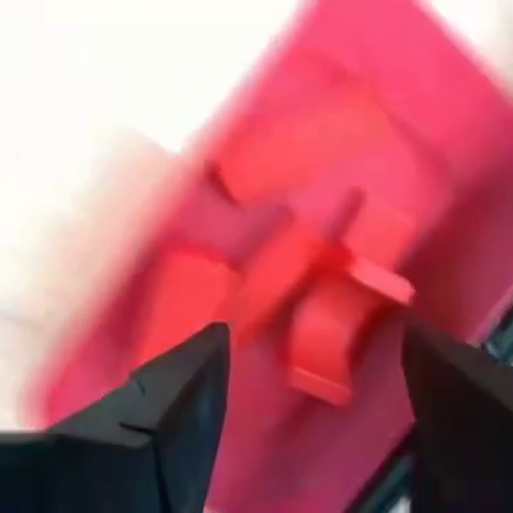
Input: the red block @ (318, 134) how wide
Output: 2.9cm
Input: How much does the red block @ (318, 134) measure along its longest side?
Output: 8.0cm
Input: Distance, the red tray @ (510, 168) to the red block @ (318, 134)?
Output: 8.1cm
